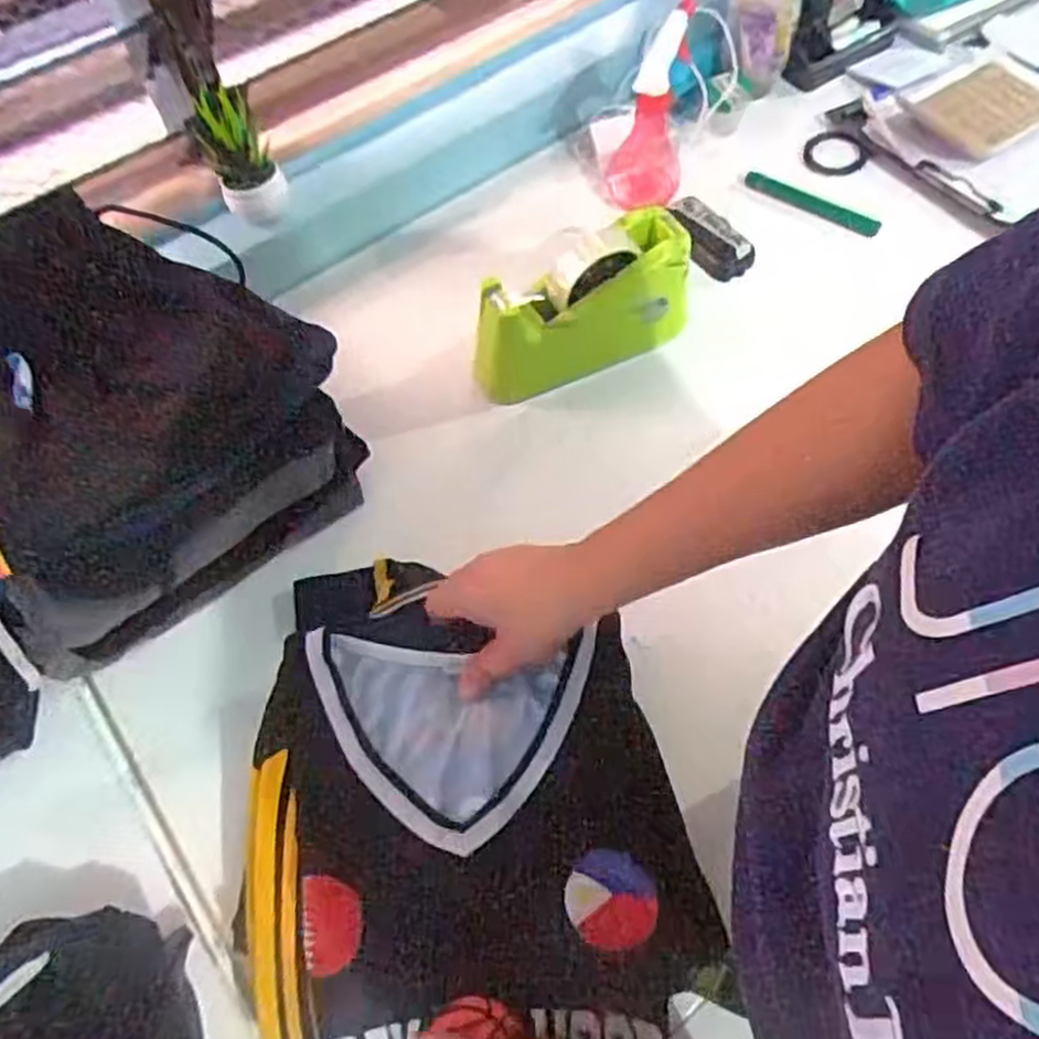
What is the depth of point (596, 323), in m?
0.682
